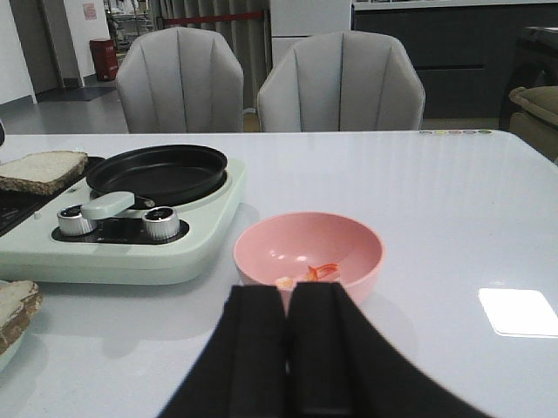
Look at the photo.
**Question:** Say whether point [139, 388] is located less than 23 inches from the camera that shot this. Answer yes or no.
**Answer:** yes

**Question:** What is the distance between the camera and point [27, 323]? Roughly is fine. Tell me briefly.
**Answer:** Roughly 13 inches.

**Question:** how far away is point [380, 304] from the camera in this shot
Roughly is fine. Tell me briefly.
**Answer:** I'd say 15 inches.

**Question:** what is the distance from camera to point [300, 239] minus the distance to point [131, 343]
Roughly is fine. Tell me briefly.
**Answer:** It's 3 inches farther away.

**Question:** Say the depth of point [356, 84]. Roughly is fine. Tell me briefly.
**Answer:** It's 51 inches away.

